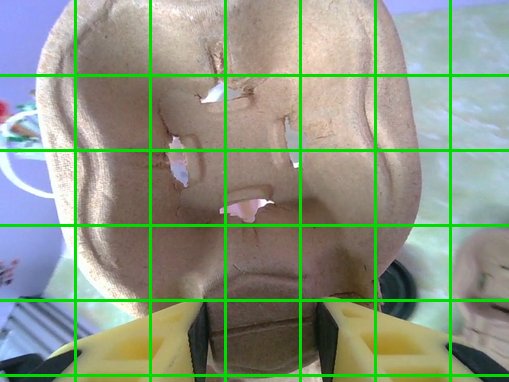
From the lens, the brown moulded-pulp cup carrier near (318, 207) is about 11 centimetres away.
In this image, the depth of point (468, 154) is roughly 41 centimetres.
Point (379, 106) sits 9 centimetres from the camera.
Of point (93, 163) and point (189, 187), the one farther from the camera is point (189, 187).
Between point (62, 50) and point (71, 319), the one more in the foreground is point (62, 50).
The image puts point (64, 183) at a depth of 8 centimetres.
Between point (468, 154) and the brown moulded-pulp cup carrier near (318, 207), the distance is 41 centimetres.
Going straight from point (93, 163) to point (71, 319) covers 69 centimetres.
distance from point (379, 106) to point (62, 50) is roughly 9 centimetres
